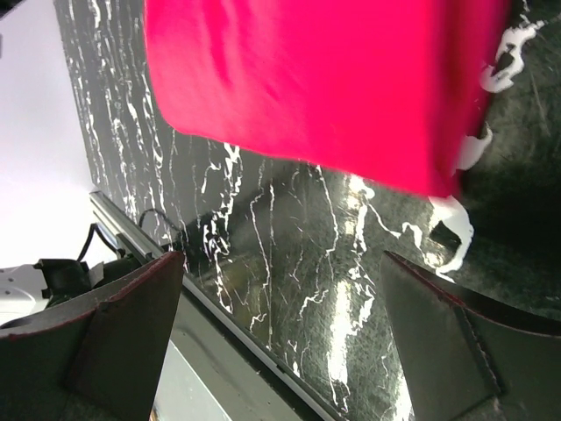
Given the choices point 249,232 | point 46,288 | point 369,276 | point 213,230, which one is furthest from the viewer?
point 46,288

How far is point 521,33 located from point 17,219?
84.6cm

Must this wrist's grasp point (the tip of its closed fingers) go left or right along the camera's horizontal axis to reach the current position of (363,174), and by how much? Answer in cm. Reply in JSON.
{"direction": "right", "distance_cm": 4.1}

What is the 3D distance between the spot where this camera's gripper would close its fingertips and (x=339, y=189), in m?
0.062

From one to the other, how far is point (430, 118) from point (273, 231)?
0.470ft

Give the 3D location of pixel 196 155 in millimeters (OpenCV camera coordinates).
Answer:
(-79, -53, 313)

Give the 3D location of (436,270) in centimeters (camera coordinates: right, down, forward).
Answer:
(7.0, 2.6, 15.8)

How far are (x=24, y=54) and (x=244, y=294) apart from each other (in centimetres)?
61.5

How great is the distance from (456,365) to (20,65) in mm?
779

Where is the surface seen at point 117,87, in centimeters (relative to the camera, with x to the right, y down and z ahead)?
(-21.1, -16.1, 43.3)

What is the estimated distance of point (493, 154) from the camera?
0.127 meters

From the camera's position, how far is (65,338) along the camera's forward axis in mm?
70

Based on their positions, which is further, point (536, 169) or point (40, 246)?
point (40, 246)

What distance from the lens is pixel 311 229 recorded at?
21.7cm

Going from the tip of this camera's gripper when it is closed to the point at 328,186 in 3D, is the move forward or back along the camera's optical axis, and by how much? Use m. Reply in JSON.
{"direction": "forward", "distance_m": 0.047}

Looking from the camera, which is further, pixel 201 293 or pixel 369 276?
pixel 201 293

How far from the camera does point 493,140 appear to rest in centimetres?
12.6

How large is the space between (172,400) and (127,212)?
36.9 cm

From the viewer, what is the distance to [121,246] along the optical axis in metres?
0.592

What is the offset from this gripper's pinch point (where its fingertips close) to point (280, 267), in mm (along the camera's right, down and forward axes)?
(-1, 20, 105)

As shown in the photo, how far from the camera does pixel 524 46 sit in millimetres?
112

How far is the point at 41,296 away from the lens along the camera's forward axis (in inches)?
17.31

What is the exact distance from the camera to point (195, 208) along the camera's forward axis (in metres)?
0.344

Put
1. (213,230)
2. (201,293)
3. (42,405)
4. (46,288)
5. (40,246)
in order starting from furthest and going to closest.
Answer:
(40,246)
(46,288)
(201,293)
(213,230)
(42,405)

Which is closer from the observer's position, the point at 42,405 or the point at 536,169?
the point at 42,405

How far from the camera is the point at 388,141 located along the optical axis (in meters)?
0.147

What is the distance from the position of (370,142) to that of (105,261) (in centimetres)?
60.8
